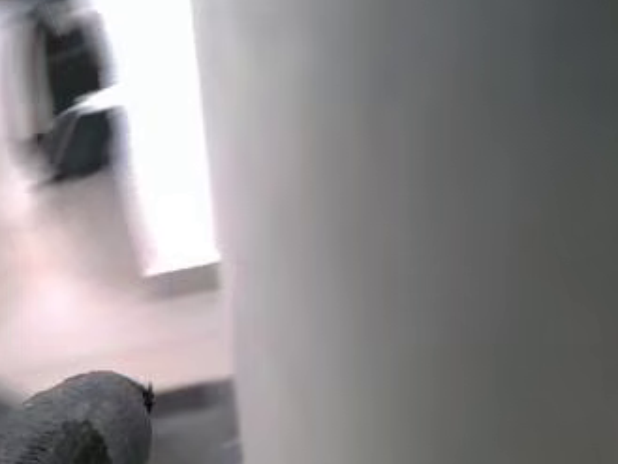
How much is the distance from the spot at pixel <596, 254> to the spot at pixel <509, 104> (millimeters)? 11 millimeters
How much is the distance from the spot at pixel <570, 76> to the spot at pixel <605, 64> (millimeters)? 2 millimeters
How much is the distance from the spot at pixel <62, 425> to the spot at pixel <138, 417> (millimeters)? 12 millimeters
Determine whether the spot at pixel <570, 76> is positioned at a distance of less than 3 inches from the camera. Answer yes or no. yes
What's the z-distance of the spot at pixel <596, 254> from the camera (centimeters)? 4.5 centimeters
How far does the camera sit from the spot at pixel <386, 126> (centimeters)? 4.3 centimeters
